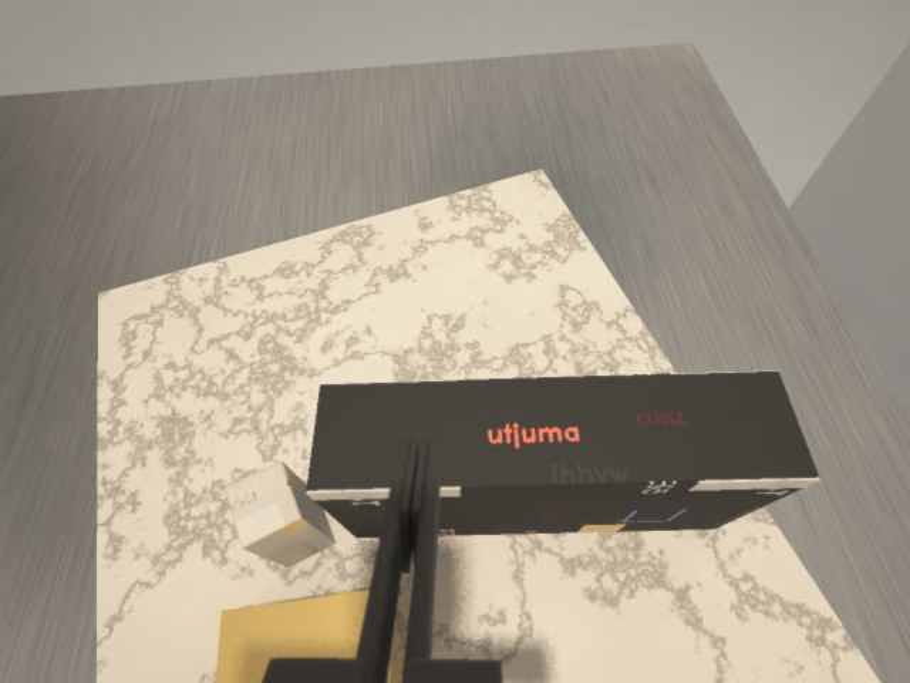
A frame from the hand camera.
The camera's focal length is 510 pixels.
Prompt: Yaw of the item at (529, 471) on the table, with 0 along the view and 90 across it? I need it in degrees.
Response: 88

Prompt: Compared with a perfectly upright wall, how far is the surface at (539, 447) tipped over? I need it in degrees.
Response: 90

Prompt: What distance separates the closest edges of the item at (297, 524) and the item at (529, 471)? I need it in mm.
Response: 12

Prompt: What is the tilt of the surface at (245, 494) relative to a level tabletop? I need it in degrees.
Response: 0

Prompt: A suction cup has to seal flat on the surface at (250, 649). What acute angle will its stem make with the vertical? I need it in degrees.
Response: 0

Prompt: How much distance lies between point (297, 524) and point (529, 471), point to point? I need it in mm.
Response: 115

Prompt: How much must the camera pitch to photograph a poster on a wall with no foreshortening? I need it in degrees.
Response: 59

